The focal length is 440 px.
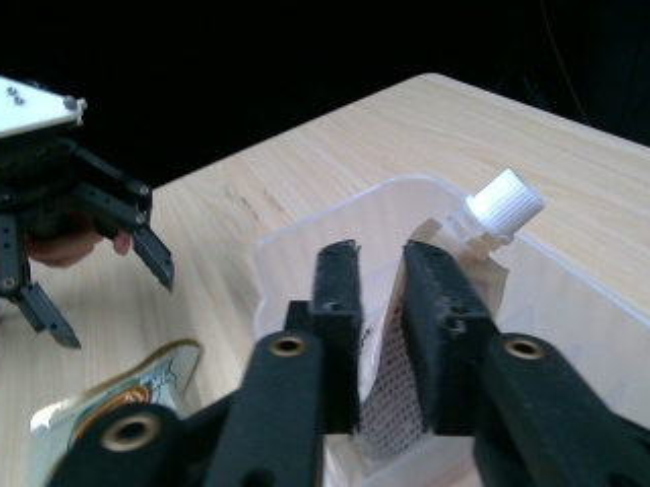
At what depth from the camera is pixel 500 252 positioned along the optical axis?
23.9cm

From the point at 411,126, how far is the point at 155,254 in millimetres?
362

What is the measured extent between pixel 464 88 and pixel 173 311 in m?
0.455

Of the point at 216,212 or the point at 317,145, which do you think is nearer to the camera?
the point at 216,212

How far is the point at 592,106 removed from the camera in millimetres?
1284

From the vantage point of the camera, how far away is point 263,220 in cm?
45.2

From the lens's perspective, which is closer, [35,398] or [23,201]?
[23,201]

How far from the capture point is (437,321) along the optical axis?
0.075 meters

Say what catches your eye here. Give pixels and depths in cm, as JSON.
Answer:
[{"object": "spouted pouch", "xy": [395, 390], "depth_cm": 13.5}]

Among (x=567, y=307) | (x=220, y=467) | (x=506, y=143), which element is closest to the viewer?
(x=220, y=467)

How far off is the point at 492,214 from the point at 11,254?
0.255 metres

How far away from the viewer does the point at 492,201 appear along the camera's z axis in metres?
0.135

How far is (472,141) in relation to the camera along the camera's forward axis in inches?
18.79

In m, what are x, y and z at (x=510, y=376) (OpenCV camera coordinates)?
(0.026, 0.019, 0.061)

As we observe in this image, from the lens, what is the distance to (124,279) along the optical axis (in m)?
0.429

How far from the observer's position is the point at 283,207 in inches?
18.05

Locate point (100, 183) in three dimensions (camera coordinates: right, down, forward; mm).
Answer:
(-146, -39, 291)
